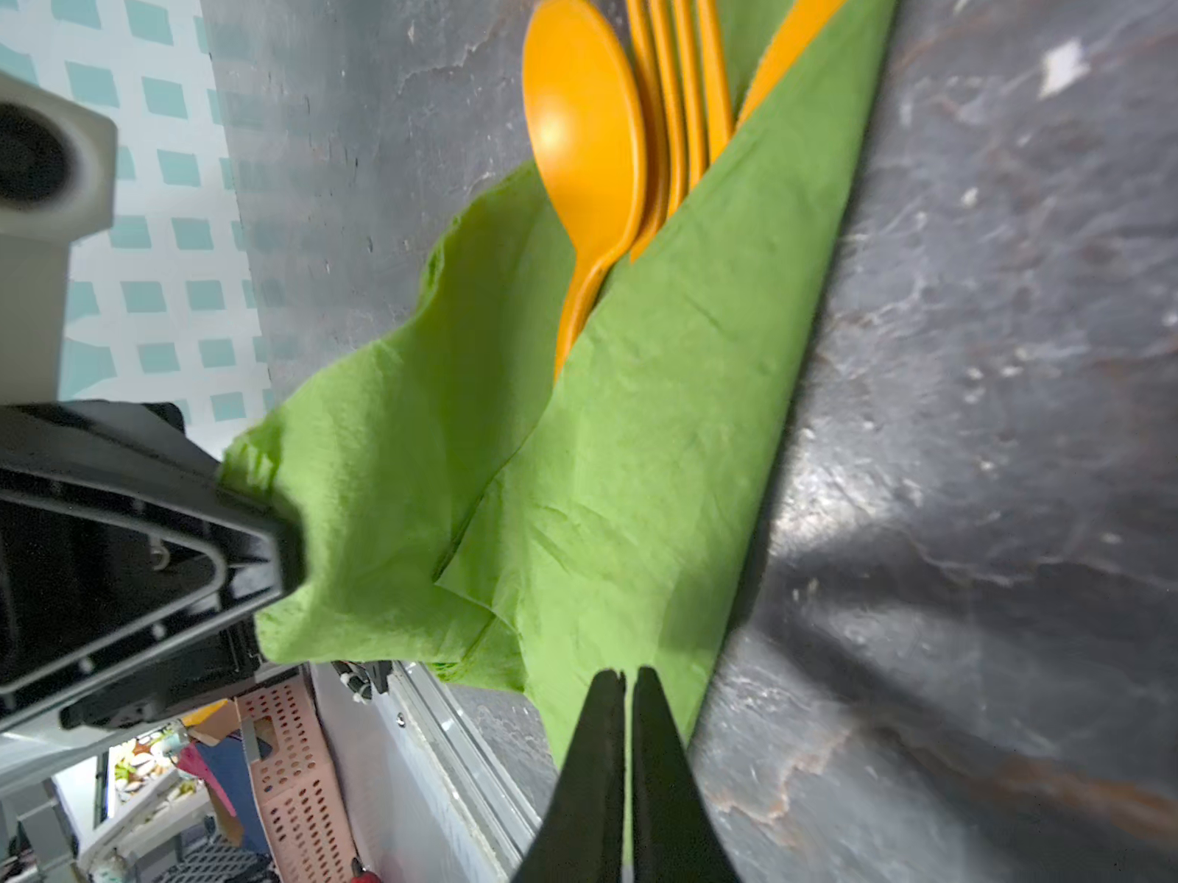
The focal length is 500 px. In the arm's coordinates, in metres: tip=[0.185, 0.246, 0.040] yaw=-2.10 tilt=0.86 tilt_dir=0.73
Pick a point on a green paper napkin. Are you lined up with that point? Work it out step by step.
Green paper napkin: pixel (529, 522)
Going straight down, the gripper lands at: (703, 646)
Offset right in the picture: about -0.054 m
Offset up in the picture: about 0.013 m
Picture right, in the arm's axes = (cos(yaw), sin(yaw)) = (cos(-2.10), sin(-2.10)) = (-0.505, -0.863)
Picture up, in the arm's axes = (-sin(yaw), cos(yaw)) = (0.863, -0.505)
Move = offset right * picture right + offset up * picture up = -0.054 * (-0.505, -0.863) + 0.013 * (0.863, -0.505) = (0.038, 0.040) m
Target = tip + move = (0.185, 0.246) + (0.038, 0.040) = (0.223, 0.286) m
Length of the move = sqrt(0.038^2 + 0.040^2) = 0.055 m
Lined up (within 0.02 m)? 0.055 >= 0.02, so no
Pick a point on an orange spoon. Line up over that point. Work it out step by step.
Orange spoon: pixel (578, 81)
Going straight down, the gripper lands at: (703, 646)
Offset right in the picture: about -0.031 m
Offset up in the picture: about 0.112 m
Picture right, in the arm's axes = (cos(yaw), sin(yaw)) = (cos(-2.10), sin(-2.10)) = (-0.505, -0.863)
Picture up, in the arm's axes = (-sin(yaw), cos(yaw)) = (0.863, -0.505)
Move = offset right * picture right + offset up * picture up = -0.031 * (-0.505, -0.863) + 0.112 * (0.863, -0.505) = (0.112, -0.030) m
Target = tip + move = (0.185, 0.246) + (0.112, -0.030) = (0.297, 0.216) m
Length of the move = sqrt(0.112^2 + (-0.030)^2) = 0.116 m
Already lined up (within 0.02 m)? 0.116 >= 0.02, so no
